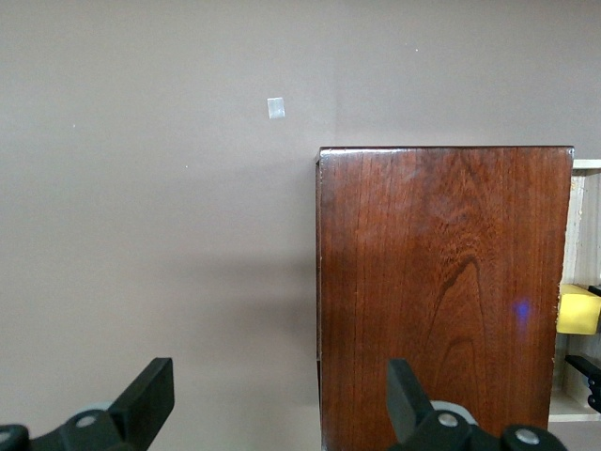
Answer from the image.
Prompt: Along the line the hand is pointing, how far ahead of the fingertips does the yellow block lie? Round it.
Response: about 26cm

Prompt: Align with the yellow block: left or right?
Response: right

